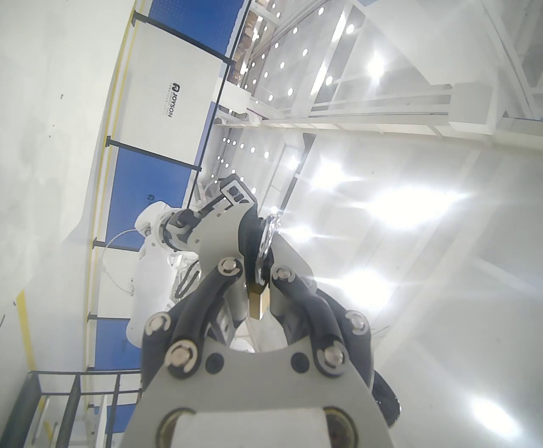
- Estimate the distance from the camera to the spot at pixel 468,166.
- roughly 2.90m
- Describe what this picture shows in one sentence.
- A grey and black robot gripper is seen up close in a tilted view of a bright indoor hall, with blue and white panels, another white robot arm and ceiling lights in the background.
- ok so the spot at pixel 323,216 and the spot at 256,305, which one is further away from the camera in this shot
- the spot at pixel 323,216
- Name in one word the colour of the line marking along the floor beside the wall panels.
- Yellow
- Could you estimate how far the spot at pixel 62,351 is from the camera?
- roughly 2.28m
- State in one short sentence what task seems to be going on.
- A robot gripper is holding a small shiny metal object between its fingers.
